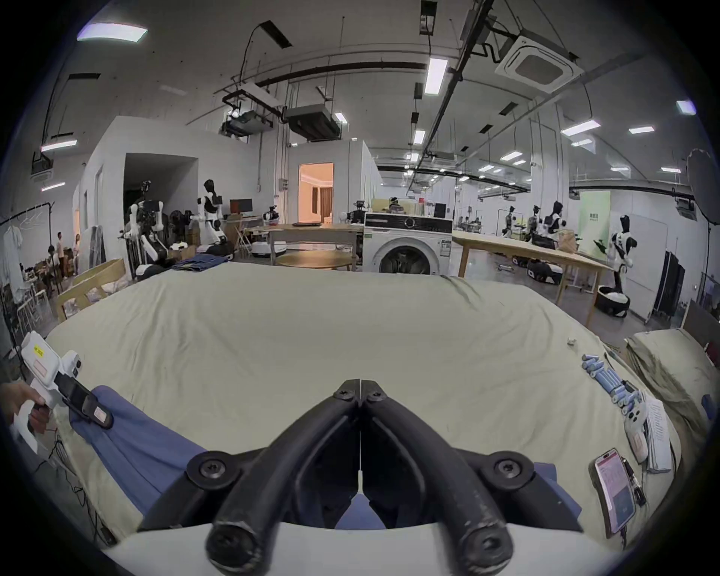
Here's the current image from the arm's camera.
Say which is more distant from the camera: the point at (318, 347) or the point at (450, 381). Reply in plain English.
The point at (318, 347).

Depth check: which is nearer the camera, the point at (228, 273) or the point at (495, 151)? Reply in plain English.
That would be the point at (228, 273).

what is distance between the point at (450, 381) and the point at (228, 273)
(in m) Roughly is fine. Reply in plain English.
About 1.0m.

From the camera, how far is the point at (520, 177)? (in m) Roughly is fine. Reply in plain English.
The point at (520, 177) sits about 6.2m away.

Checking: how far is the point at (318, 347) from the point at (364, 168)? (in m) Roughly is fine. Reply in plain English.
approx 6.8m

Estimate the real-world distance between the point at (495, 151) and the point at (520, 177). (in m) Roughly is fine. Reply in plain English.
Roughly 1.5m in a straight line.

